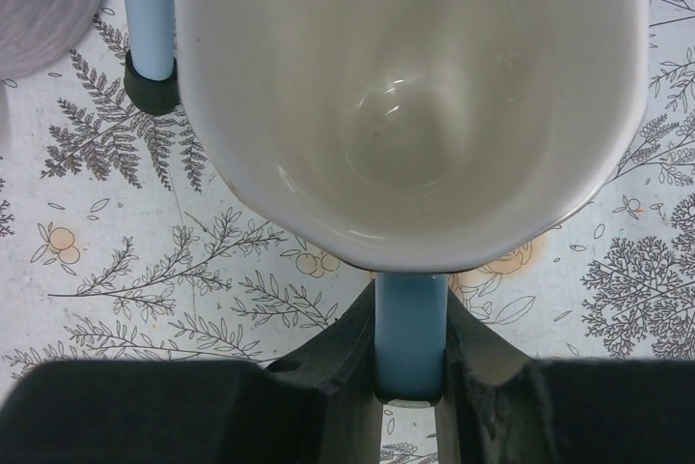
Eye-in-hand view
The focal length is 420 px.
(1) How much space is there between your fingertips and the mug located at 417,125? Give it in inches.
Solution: 2.2
